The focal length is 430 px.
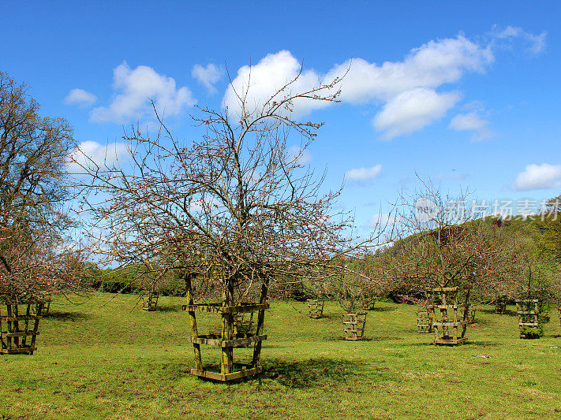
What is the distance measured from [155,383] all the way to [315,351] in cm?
681

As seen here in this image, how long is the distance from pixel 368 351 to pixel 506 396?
676cm

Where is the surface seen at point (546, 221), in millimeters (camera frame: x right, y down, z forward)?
(28238, 1184, 46335)

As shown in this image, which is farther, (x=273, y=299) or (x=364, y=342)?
(x=364, y=342)

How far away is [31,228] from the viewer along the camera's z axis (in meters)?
17.7

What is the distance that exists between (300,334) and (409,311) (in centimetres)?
1626

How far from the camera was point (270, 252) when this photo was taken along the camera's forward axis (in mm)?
8279

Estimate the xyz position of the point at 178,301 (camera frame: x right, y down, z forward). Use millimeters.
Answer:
(-8195, 7371, 34669)

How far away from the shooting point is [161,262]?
892 cm

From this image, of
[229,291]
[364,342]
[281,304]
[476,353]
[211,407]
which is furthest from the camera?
[281,304]

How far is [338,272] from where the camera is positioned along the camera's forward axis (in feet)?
28.9

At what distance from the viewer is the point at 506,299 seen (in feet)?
115

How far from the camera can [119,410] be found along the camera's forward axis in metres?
7.23

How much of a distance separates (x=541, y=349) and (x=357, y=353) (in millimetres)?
6141

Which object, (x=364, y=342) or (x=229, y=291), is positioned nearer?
(x=229, y=291)

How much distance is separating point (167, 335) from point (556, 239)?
38.9 metres

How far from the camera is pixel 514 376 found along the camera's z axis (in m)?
10.1

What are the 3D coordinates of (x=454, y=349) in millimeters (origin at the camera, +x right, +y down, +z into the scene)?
(5830, 4697, 14613)

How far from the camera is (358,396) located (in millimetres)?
8318

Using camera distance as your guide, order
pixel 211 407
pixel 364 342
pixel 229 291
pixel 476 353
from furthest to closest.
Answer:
pixel 364 342 → pixel 476 353 → pixel 229 291 → pixel 211 407

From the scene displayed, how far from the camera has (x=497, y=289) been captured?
22.0 meters

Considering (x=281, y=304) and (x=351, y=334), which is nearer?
(x=351, y=334)

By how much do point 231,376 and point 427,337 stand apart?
1528cm
